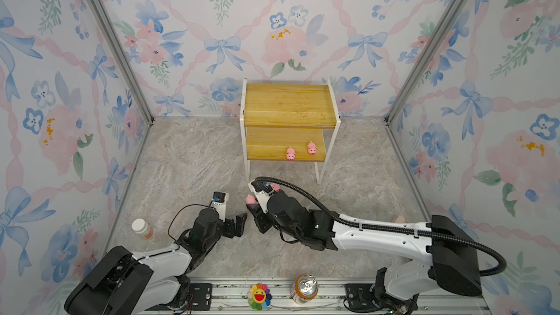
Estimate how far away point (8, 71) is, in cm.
53.4
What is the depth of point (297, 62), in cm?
103.4
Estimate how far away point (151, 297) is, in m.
0.552
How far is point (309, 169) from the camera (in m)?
1.046
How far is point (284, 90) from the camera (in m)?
0.849
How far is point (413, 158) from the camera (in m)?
1.083
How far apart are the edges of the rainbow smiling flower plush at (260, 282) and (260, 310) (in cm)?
7.1
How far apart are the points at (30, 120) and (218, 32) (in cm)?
63.4
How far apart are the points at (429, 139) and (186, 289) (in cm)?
101.0
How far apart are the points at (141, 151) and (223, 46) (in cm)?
60.4
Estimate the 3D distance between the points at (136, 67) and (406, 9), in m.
1.033
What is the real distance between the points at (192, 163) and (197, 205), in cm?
33.4
